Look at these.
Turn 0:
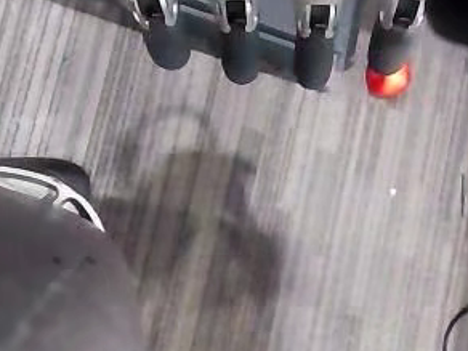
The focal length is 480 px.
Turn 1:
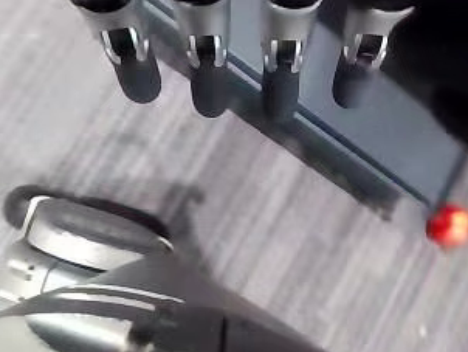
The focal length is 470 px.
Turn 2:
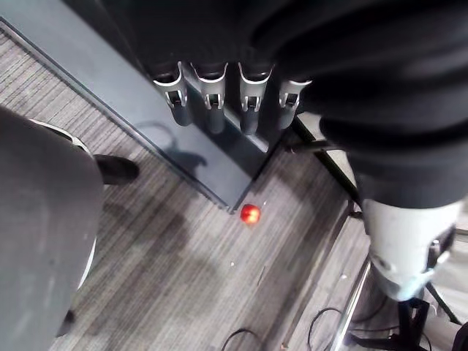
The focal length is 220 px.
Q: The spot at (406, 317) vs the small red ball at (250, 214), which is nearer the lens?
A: small red ball at (250, 214)
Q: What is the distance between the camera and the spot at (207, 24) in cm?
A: 6.4
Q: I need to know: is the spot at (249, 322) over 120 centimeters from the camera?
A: No
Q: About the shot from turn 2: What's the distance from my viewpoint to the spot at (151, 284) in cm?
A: 57.8
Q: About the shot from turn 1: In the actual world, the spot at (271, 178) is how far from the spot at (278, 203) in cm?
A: 3.4
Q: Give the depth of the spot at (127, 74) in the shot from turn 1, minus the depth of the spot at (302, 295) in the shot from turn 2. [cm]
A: -64.8
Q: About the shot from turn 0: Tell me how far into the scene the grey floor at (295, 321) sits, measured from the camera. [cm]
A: 62.9
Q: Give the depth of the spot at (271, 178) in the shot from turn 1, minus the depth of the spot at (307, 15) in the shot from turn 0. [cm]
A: 48.4
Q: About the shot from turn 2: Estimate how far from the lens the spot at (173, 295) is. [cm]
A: 60.1
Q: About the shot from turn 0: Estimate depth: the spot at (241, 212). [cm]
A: 62.5
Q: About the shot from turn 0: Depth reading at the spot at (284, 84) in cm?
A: 64.6
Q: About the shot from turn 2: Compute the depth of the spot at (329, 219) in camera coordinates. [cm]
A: 85.7
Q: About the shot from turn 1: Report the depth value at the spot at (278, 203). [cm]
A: 63.0
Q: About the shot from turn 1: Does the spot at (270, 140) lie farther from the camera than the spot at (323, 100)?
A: Yes
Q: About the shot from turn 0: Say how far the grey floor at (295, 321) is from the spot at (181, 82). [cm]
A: 33.8
